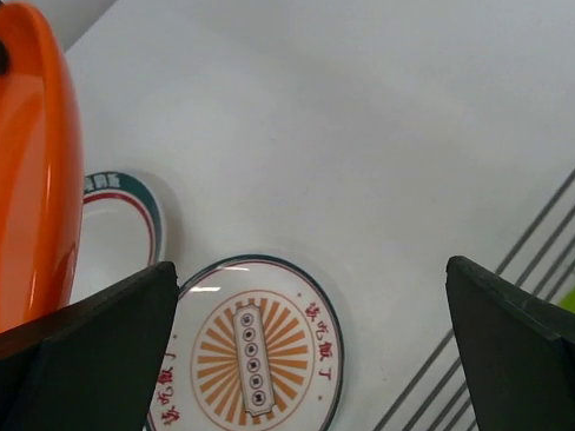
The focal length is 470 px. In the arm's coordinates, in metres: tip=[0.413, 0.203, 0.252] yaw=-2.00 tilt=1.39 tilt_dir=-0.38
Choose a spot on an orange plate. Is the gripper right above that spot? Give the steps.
Orange plate: at (7, 171)
Where the gripper would land: (413, 379)
Gap right in the picture: about -0.106 m
Gap up in the picture: about 0.039 m
Picture right, in the arm's axes = (cos(yaw), sin(yaw)) = (cos(-2.00), sin(-2.00)) = (-0.416, -0.909)
Picture up, in the arm's axes = (-sin(yaw), cos(yaw)) = (0.909, -0.416)
Move = gap right * picture right + gap up * picture up = -0.106 * (-0.416, -0.909) + 0.039 * (0.909, -0.416) = (0.080, 0.080) m
New position = tip + move = (0.413, 0.203) + (0.080, 0.080) = (0.493, 0.283) m
Length of the move = sqrt(0.080^2 + 0.080^2) = 0.113 m
Lined up (within 0.02 m)? 0.113 >= 0.02, so no
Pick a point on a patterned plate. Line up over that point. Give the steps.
Patterned plate: at (249, 365)
Where the gripper would land: (413, 379)
Gap right in the picture: about -0.128 m
Gap up in the picture: about 0.017 m
Picture right, in the arm's axes = (cos(yaw), sin(yaw)) = (cos(-2.00), sin(-2.00)) = (-0.416, -0.909)
Picture up, in the arm's axes = (-sin(yaw), cos(yaw)) = (0.909, -0.416)
Move = gap right * picture right + gap up * picture up = -0.128 * (-0.416, -0.909) + 0.017 * (0.909, -0.416) = (0.069, 0.109) m
New position = tip + move = (0.413, 0.203) + (0.069, 0.109) = (0.482, 0.312) m
Length of the move = sqrt(0.069^2 + 0.109^2) = 0.129 m
Lined up before the move (within 0.02 m)? 0.129 >= 0.02, so no
